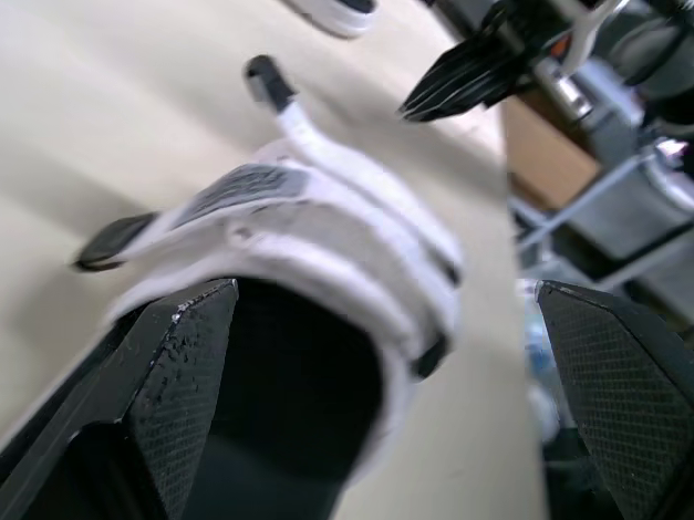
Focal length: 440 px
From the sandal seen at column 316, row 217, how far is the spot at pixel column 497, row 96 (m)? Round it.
Close to 0.20m.
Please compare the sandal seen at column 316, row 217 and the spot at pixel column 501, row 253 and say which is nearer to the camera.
The sandal seen at column 316, row 217 sits closer.
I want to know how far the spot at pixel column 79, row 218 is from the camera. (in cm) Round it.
The depth is 15cm.
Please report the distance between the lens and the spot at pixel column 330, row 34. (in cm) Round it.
Its depth is about 35cm.
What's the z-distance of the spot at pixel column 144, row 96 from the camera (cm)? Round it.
The spot at pixel column 144, row 96 sits about 20cm away.
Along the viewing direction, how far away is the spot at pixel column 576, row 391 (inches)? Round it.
Looks like 3in.
